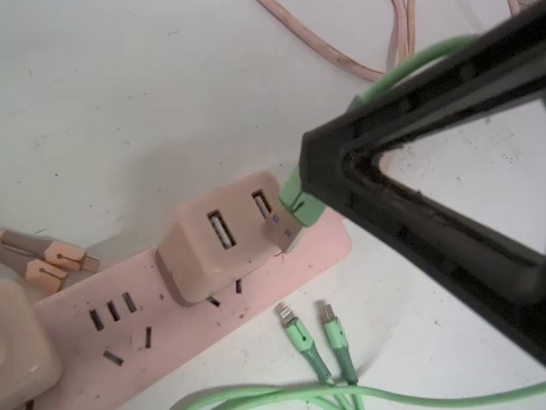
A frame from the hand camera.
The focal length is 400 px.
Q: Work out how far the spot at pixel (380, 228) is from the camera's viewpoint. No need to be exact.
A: It's about 0.10 m away.
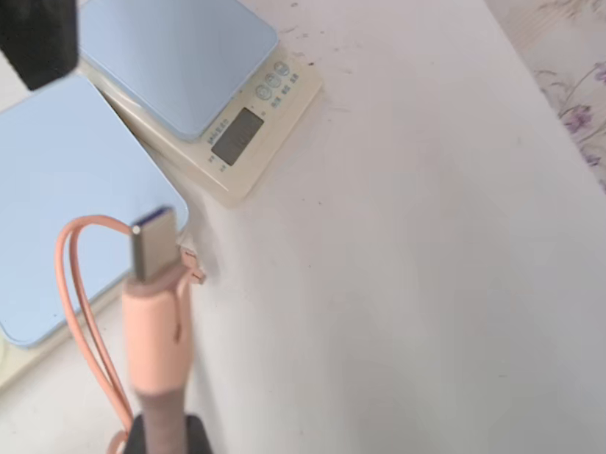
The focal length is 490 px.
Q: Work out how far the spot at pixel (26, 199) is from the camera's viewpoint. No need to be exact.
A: It's about 0.26 m away.
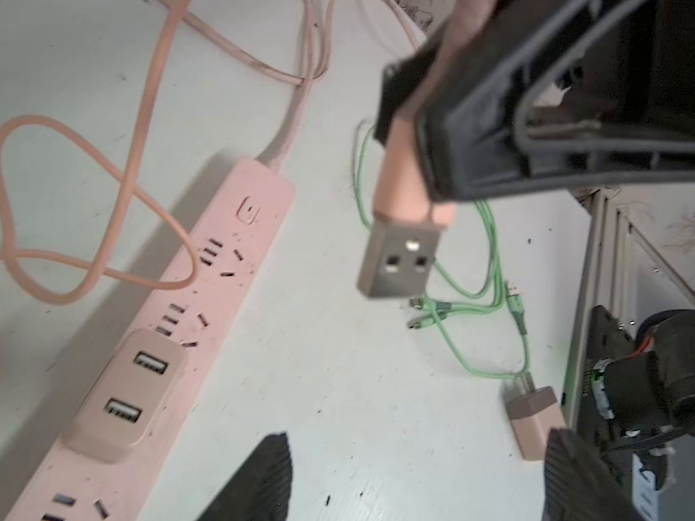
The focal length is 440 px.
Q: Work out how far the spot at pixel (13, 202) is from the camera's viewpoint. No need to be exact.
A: It's about 0.27 m away.
